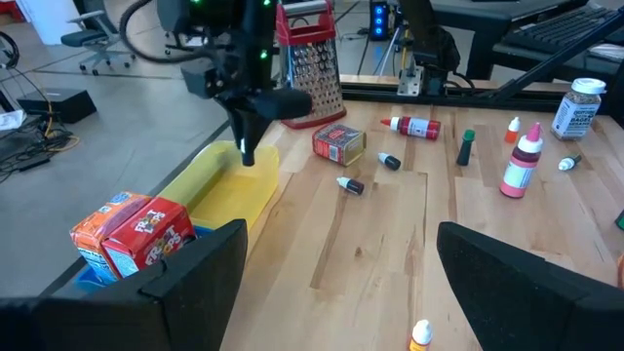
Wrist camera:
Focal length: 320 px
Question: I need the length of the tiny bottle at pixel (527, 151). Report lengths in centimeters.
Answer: 9.9 centimeters

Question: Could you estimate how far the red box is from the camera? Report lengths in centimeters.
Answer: 30.6 centimeters

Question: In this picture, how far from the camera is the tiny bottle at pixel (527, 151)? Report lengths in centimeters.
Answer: 38.8 centimeters

